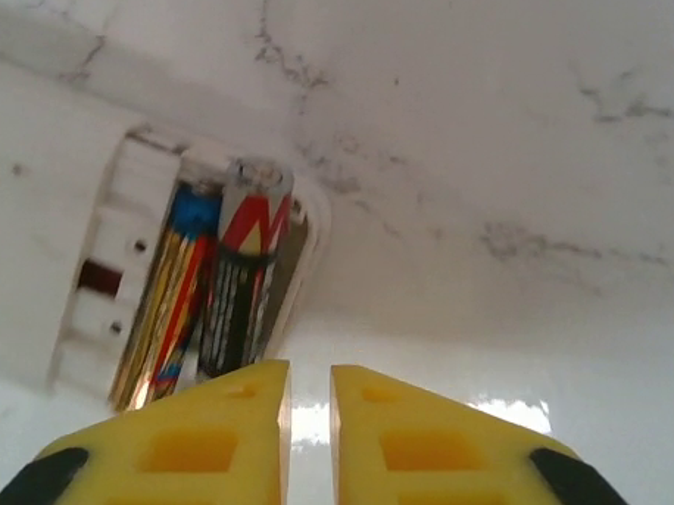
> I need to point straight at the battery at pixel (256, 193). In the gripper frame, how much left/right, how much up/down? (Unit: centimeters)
1 cm left; 3 cm up.
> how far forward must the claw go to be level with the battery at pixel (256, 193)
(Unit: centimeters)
About 1 cm.
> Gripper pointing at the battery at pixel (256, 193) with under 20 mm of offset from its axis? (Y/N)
N.
